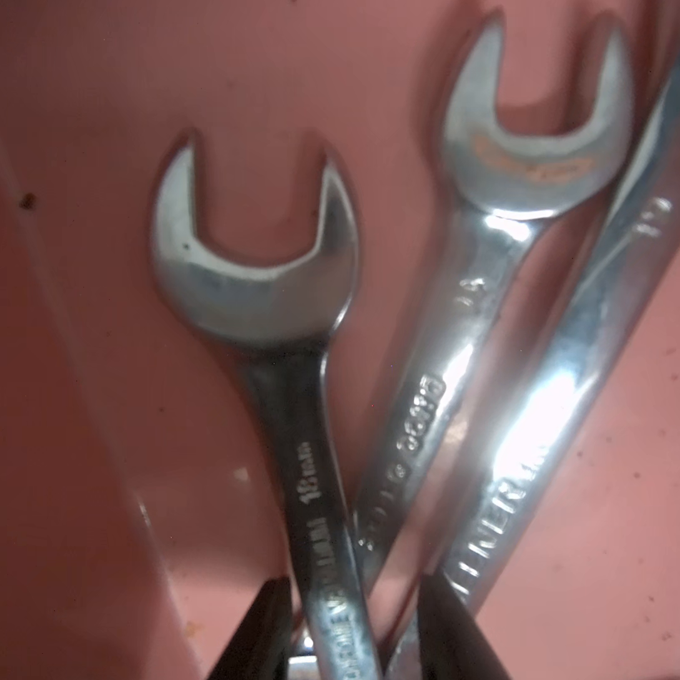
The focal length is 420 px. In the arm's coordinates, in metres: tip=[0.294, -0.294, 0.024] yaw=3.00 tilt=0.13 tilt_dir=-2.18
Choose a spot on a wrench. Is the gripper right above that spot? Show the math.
Wrench: pixel (261, 277)
Where the gripper would land: (361, 582)
Error right in the picture ≈ -0.016 m
Error up in the picture ≈ 0.065 m
Picture right, in the arm's axes = (cos(yaw), sin(yaw)) = (cos(3.00), sin(3.00)) = (-0.990, 0.141)
Picture up, in the arm's axes = (-sin(yaw), cos(yaw)) = (-0.141, -0.990)
Move = error right · picture right + error up · picture up = -0.016 · (-0.990, 0.141) + 0.065 · (-0.141, -0.990) = (0.007, -0.067) m
Goal = tip + move = (0.294, -0.294) + (0.007, -0.067) = (0.301, -0.361) m
Length of the move = √(0.007² + (-0.067)²) = 0.067 m
Lined up (within 0.02 m)? 0.067 ≥ 0.02, so no
